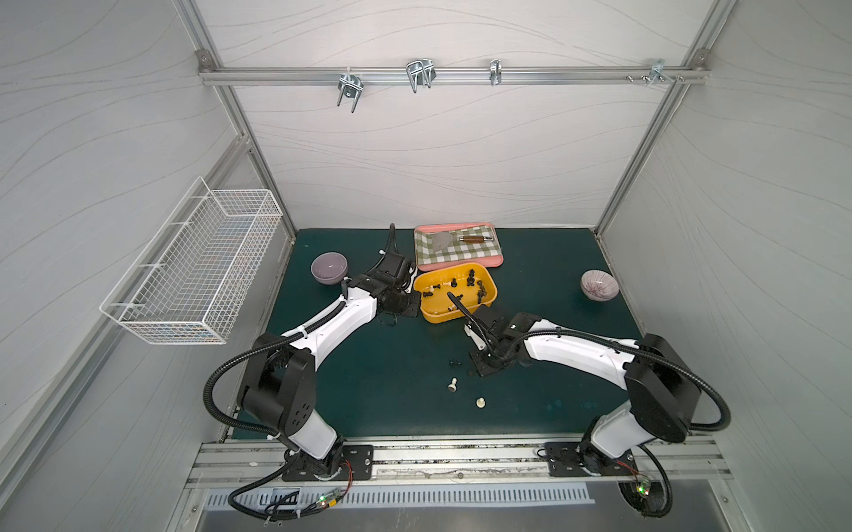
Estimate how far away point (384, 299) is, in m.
0.64
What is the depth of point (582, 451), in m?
0.69
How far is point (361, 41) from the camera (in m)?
0.79
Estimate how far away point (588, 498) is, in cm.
71.5
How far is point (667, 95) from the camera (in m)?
0.88
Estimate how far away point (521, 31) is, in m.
0.77
